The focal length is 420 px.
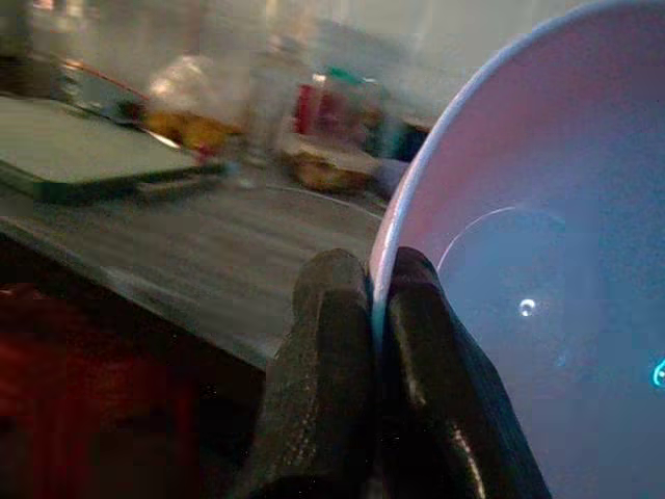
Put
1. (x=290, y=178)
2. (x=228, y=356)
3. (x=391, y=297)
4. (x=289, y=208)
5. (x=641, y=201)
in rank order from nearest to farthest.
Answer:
(x=391, y=297) → (x=641, y=201) → (x=228, y=356) → (x=289, y=208) → (x=290, y=178)

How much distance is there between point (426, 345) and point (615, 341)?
106 millimetres

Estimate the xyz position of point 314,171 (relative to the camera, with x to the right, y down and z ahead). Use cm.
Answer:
(-2.7, -11.5, 68.0)

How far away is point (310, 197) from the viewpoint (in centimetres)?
68.8

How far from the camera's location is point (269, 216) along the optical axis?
0.539 metres

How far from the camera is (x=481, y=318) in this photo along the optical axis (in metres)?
0.125

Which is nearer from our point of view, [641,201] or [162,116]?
[641,201]

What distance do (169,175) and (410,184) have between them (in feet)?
1.690

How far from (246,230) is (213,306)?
169 mm

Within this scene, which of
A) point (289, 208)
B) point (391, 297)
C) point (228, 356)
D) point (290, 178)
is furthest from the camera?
point (290, 178)

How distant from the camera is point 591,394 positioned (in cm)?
13.2

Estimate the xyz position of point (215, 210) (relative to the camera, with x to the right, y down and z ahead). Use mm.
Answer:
(-138, -39, 505)

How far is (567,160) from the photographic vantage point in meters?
0.118

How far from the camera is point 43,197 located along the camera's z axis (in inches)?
15.87

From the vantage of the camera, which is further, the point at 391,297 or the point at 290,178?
the point at 290,178

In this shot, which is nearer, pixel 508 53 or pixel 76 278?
pixel 508 53

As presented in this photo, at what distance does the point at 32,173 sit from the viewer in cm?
41.1

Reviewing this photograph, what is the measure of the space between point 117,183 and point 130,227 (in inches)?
3.34

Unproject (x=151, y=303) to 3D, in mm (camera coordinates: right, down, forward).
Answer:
(-134, 45, 314)

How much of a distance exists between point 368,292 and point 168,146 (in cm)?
66.2

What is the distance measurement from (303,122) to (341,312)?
770 mm

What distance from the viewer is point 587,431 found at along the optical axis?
0.129 meters

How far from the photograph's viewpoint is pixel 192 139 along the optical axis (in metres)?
0.687
